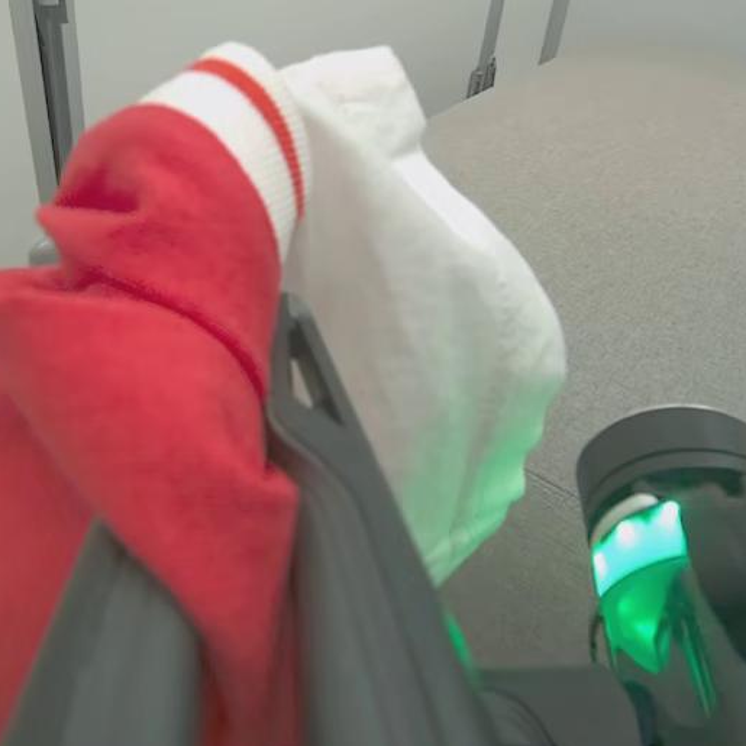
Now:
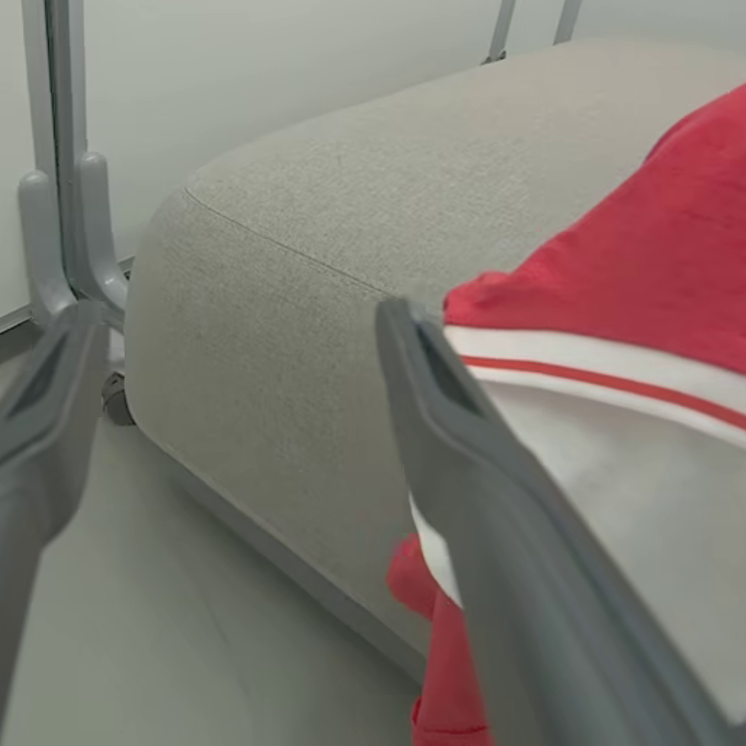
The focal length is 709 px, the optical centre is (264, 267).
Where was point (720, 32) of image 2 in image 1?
[706, 35]
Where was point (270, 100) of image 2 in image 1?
hidden
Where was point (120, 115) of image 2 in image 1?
hidden
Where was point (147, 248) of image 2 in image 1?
hidden
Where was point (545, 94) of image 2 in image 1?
[529, 145]
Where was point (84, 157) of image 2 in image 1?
hidden
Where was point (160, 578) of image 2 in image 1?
hidden
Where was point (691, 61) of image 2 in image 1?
[674, 85]
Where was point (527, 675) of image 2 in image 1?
on the gripper
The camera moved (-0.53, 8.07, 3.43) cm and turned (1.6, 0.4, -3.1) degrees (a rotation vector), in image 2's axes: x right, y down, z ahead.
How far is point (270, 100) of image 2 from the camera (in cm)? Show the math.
Match in image 1: hidden, so can't triangulate
Depth ≈ 103.6 cm
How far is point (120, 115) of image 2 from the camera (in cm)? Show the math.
Match in image 1: hidden, so can't triangulate
Depth ≈ 83.6 cm
